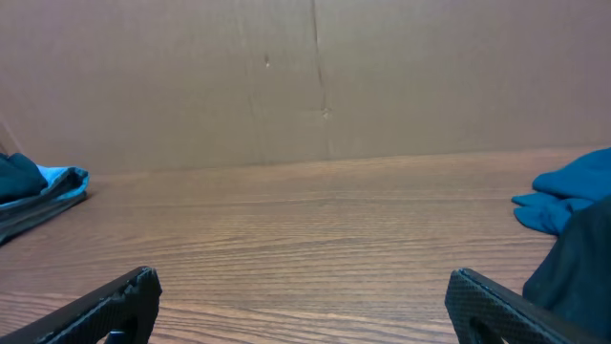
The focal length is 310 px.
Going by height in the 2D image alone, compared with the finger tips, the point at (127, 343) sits lower.
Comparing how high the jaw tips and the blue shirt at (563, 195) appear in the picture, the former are lower.
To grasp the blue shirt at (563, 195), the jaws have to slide right.
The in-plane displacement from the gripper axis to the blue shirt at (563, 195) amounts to 33 centimeters right and 12 centimeters down.
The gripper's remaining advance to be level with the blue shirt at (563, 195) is 27 centimeters.
